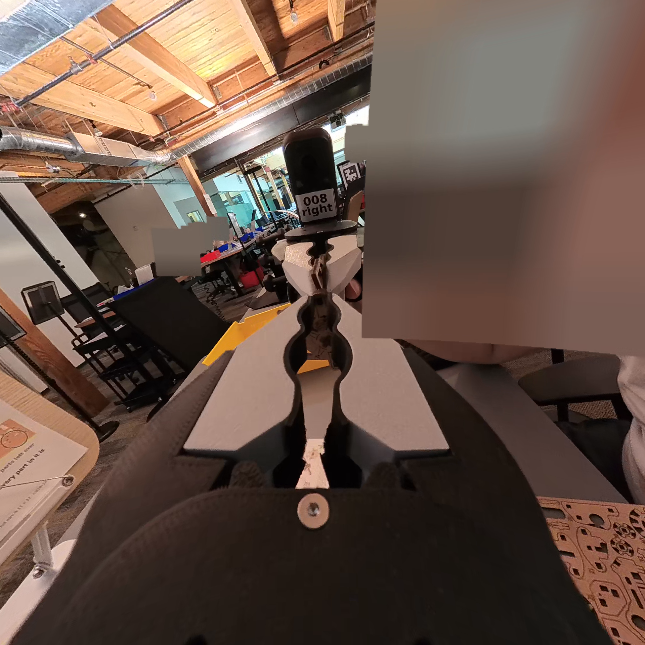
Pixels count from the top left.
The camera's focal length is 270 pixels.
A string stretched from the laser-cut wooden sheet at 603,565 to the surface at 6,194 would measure 6.78 m.
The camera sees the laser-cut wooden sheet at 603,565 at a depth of 0.21 m.
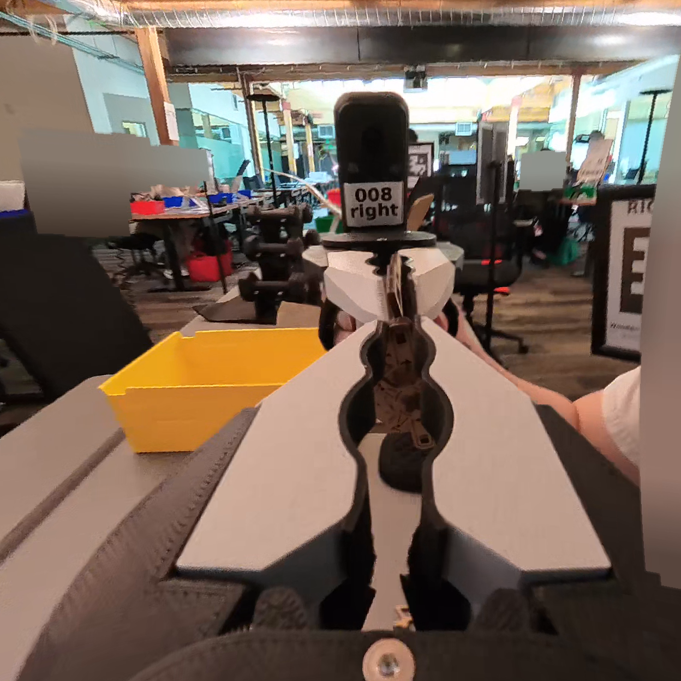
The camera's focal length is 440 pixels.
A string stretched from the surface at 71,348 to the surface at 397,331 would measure 1.05 m.
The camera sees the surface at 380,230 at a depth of 0.31 m.
